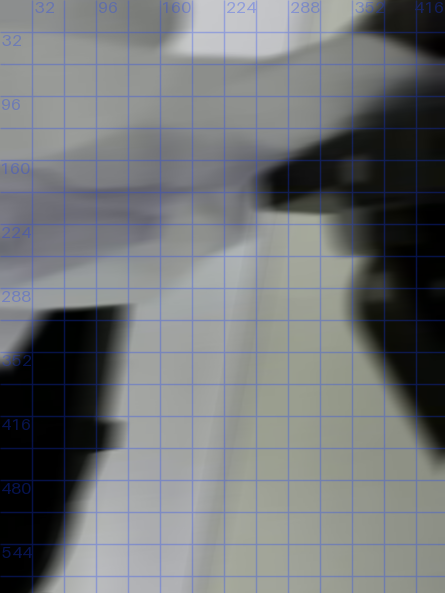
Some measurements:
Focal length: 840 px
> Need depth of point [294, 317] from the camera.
about 26.3 inches
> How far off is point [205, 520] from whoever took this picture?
about 26.1 inches
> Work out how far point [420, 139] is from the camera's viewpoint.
about 4.1 inches
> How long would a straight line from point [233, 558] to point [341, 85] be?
about 23.0 inches
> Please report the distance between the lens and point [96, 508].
about 27.2 inches
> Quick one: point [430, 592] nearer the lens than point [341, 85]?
no
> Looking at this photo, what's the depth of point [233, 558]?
about 26.1 inches
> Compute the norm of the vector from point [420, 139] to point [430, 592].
about 22.3 inches
